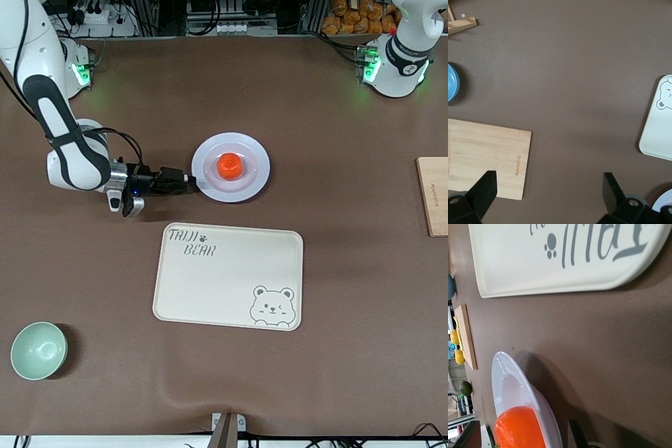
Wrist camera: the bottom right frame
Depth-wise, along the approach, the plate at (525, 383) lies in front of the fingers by 3.2 cm.
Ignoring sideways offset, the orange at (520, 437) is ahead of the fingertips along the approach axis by 5.0 cm.
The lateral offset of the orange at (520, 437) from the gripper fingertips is 0.7 cm to the left.
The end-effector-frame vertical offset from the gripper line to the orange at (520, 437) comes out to 3.6 cm down.
